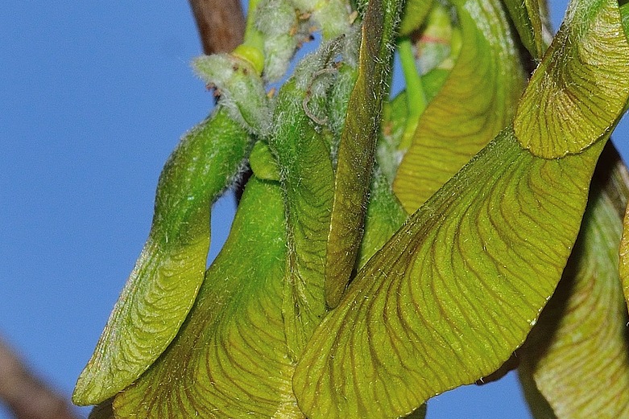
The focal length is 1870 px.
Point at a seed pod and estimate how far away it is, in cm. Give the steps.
Pixel: (167, 257)
Edge pixels: (101, 401), (229, 115)
Span in the image = √((229 - 101)² + (401 - 115)²) = 313 px
True span ≈ 2.3 cm
Depth = focal length · true span / span in the image = 1870 · 2.3 / 313 = 13.7 cm
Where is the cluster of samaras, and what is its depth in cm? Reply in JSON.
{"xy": [501, 177], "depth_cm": 12.9}
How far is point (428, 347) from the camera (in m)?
0.125
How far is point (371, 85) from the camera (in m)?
0.132
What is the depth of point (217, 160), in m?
0.143
